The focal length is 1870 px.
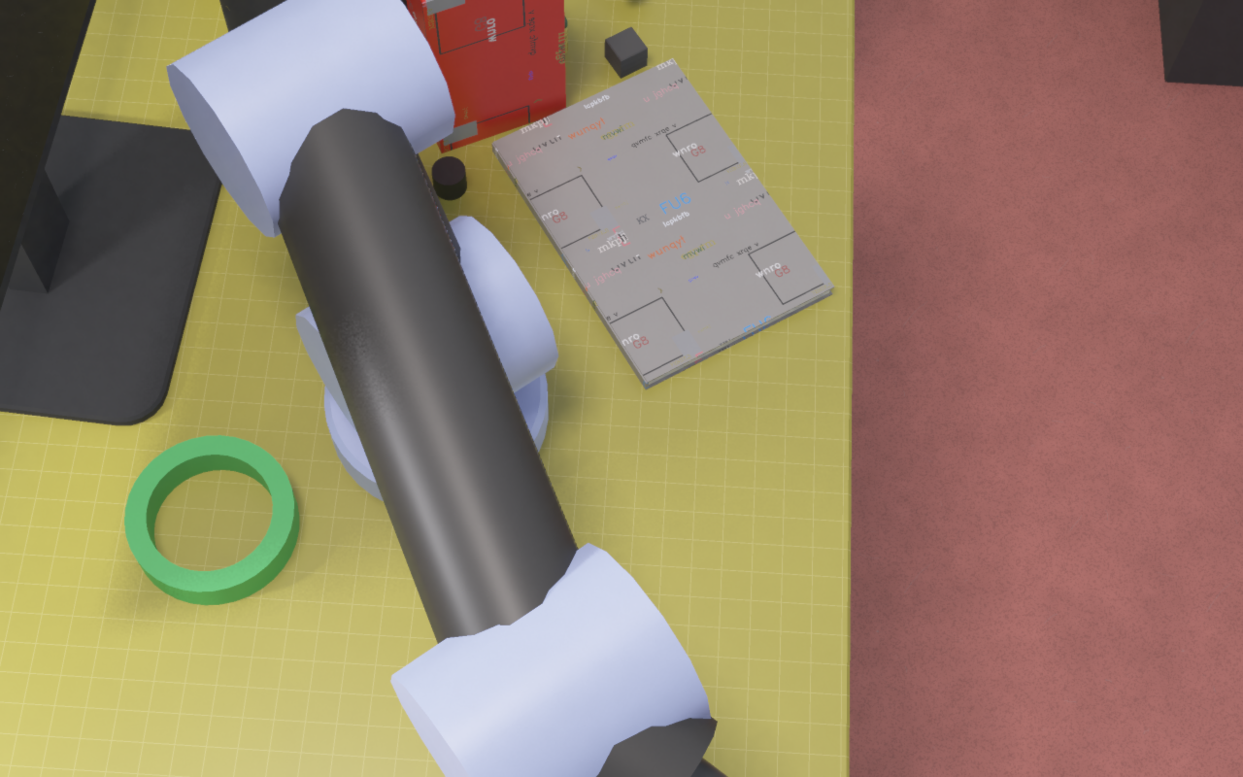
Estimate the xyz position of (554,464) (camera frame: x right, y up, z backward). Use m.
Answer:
(-0.042, -0.048, -1.170)

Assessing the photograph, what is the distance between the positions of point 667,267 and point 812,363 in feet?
0.373

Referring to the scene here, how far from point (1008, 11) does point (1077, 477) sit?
634 millimetres

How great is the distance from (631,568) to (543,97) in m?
0.334

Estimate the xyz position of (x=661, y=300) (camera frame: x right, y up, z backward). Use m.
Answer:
(0.026, 0.057, -1.211)

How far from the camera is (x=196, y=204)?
123.8 centimetres

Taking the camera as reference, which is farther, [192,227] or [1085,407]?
[1085,407]

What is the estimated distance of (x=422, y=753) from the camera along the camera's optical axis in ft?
3.571

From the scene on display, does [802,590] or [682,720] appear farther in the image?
[802,590]

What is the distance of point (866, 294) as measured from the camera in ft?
7.069

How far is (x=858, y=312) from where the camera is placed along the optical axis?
7.035ft

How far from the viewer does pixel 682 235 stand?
1.232 meters

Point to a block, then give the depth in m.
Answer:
[625, 52], 1.283 m

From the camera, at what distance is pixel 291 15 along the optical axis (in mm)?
968

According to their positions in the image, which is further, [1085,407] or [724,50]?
[1085,407]

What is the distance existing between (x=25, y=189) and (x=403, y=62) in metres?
0.292

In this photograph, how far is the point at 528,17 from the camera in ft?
3.863

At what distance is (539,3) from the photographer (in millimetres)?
1169
